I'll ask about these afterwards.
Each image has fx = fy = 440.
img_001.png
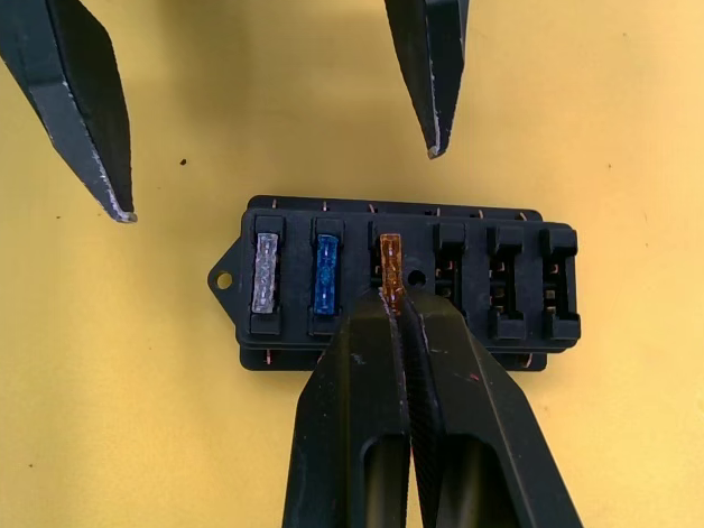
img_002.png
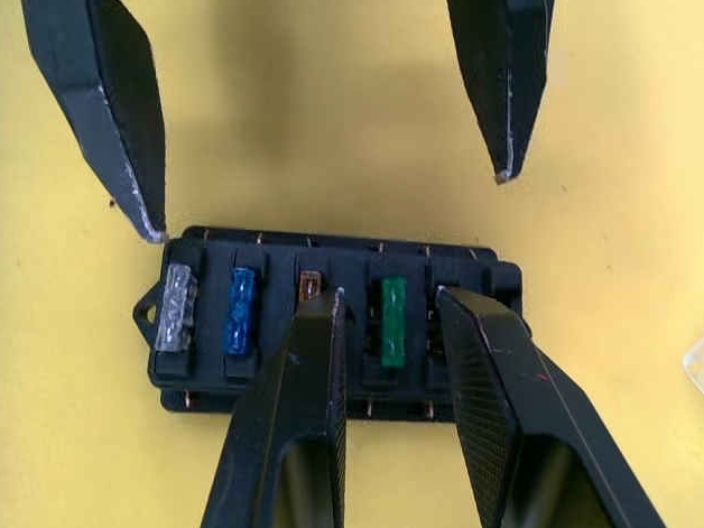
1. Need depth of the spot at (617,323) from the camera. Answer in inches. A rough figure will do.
5 inches
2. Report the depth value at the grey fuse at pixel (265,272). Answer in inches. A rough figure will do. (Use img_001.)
4 inches
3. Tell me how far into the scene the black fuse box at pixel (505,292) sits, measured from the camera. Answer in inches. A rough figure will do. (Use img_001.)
5 inches
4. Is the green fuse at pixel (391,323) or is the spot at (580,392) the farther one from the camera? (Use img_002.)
The green fuse at pixel (391,323)
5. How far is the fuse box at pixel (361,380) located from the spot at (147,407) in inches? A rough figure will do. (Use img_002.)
2 inches
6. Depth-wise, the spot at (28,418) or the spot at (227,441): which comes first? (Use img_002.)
The spot at (227,441)
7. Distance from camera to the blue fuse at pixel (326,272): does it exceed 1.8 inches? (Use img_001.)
Yes
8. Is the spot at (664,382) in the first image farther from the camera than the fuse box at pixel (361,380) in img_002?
Yes
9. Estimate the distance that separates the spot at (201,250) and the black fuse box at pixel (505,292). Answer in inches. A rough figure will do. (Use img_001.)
3 inches
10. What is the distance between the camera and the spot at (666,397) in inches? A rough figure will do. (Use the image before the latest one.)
6 inches
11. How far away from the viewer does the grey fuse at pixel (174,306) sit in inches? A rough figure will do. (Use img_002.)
4 inches
